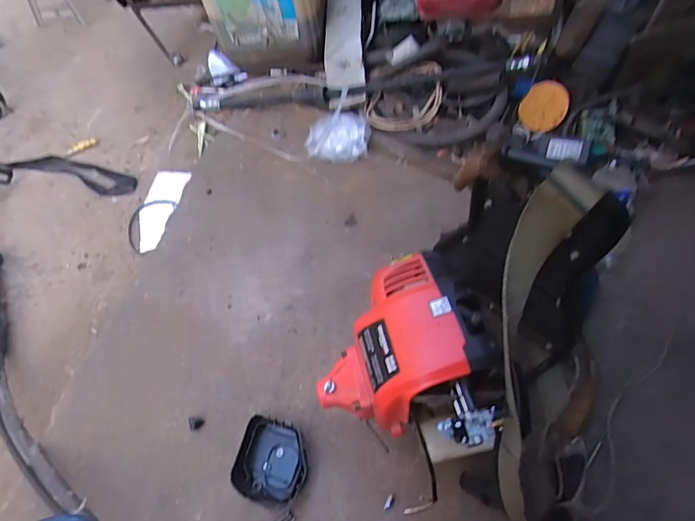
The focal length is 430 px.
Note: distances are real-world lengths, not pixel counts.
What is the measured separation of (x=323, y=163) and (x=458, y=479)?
0.69 metres

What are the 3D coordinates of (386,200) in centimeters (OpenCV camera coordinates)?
(8.4, -13.0, 94.7)

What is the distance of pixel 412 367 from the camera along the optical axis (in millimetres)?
478

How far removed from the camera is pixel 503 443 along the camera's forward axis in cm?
52.3

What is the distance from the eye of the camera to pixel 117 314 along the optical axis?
2.813 feet

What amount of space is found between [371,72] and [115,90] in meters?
0.94

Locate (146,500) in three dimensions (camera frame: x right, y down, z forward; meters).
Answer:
(-0.317, 0.378, 0.683)

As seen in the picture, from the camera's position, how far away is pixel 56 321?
999mm

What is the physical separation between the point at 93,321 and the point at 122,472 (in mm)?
407

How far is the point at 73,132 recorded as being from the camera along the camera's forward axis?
1.39m

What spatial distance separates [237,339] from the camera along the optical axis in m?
0.81

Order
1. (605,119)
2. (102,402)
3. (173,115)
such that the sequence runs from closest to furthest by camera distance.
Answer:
(102,402), (605,119), (173,115)

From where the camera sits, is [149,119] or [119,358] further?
[149,119]

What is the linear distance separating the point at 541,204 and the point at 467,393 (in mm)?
215

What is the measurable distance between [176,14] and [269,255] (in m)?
1.31

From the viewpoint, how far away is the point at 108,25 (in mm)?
1707

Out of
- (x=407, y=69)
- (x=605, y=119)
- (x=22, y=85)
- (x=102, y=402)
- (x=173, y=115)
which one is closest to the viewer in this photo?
(x=102, y=402)

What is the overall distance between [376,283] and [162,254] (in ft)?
1.89

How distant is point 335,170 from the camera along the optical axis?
3.259 feet

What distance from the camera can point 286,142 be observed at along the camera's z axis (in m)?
1.05

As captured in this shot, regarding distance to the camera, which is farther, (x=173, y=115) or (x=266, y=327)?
(x=173, y=115)

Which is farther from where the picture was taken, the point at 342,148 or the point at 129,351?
the point at 342,148

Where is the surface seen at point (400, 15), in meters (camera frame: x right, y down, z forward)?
(0.126, -0.582, 1.027)
